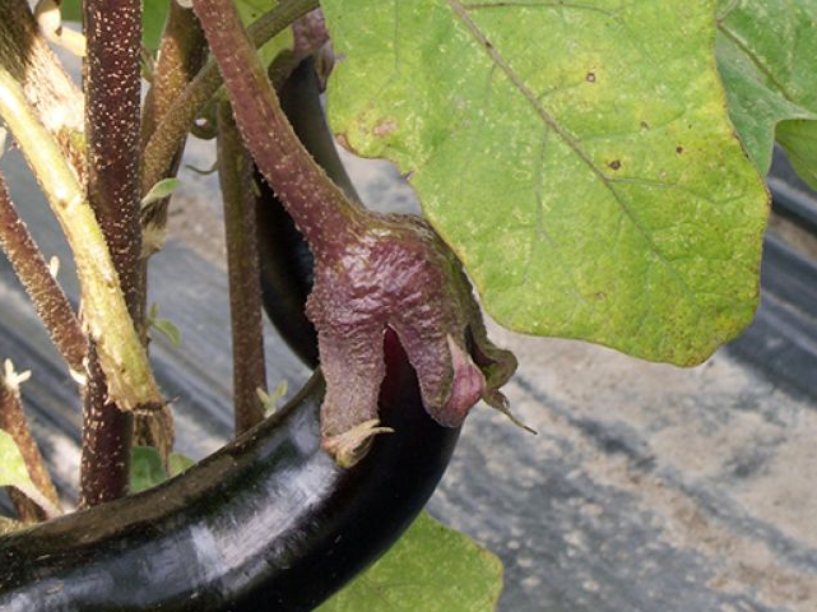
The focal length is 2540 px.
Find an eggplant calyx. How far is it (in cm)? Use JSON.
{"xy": [414, 315], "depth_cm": 59.9}
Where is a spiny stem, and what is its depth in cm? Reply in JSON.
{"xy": [231, 35], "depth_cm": 55.7}
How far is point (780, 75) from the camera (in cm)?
68.3
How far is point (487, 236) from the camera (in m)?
0.59
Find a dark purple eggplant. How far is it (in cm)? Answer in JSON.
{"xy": [182, 560], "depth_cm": 63.3}
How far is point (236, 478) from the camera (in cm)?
63.9
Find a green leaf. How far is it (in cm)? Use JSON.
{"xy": [541, 89], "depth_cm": 59.9}
